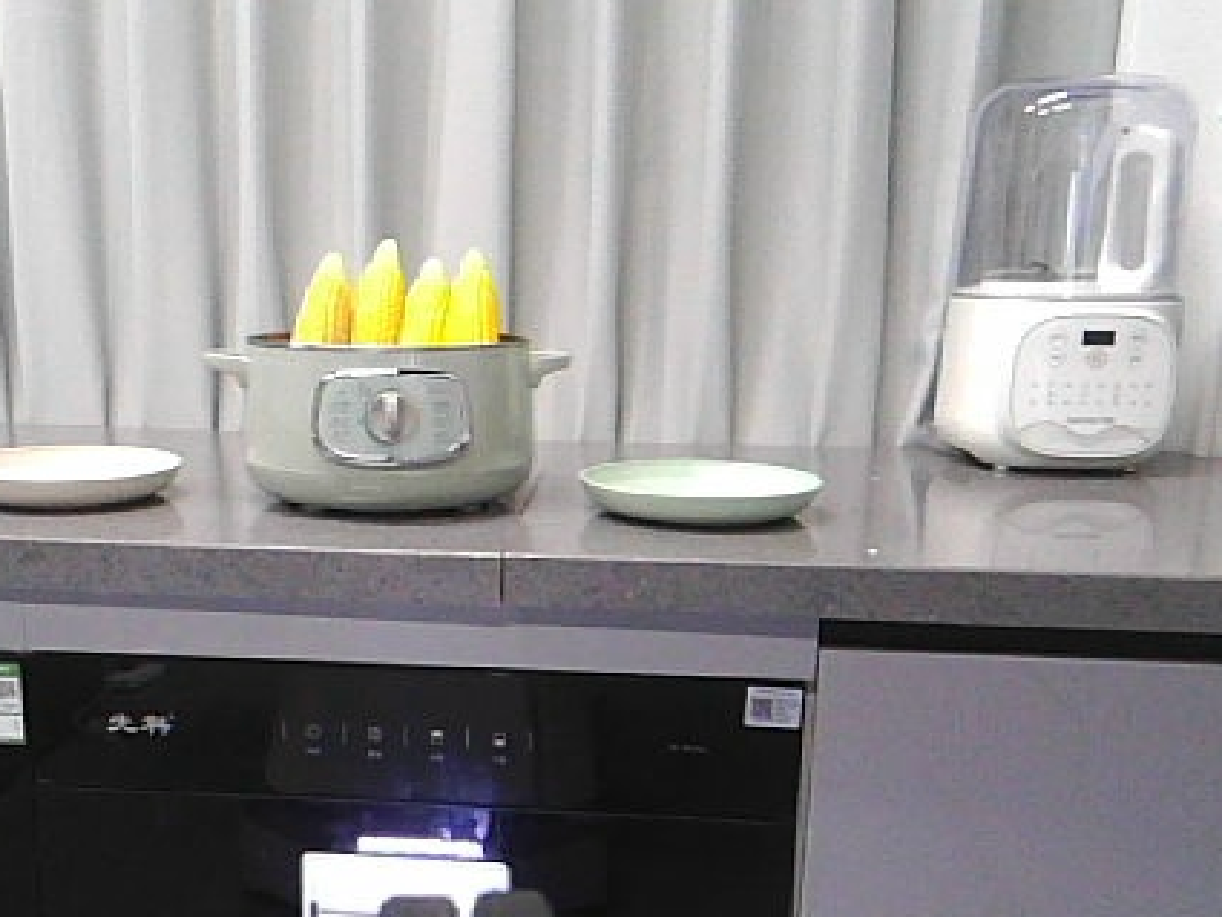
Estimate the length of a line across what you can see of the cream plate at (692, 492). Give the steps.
Real size ≈ 17.6 cm
Edges: (590, 492), (818, 492)
Size in the image = 818 − 590 = 228 px
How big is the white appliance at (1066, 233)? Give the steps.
Real size ≈ 36.0 cm
Edges: (1051, 467), (1076, 85)
Size in the image = √((1076 − 1051)² + (467 − 85)²) = 383 px
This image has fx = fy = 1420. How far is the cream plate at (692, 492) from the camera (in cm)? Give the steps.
Distance = focal length × real size ÷ size in the image = 1420 × 17.6 ÷ 228 = 109.6 cm
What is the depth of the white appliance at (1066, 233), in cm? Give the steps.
Distance = focal length × real size ÷ size in the image = 1420 × 36.0 ÷ 383 = 133.5 cm
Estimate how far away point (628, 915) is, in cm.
108.9
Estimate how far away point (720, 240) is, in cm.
152.8
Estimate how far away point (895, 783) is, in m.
1.031
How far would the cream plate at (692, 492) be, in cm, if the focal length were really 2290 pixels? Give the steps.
Distance = focal length × real size ÷ size in the image = 2290 × 17.6 ÷ 228 = 176.8 cm
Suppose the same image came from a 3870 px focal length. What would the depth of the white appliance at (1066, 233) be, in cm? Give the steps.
Distance = focal length × real size ÷ size in the image = 3870 × 36.0 ÷ 383 = 363.8 cm
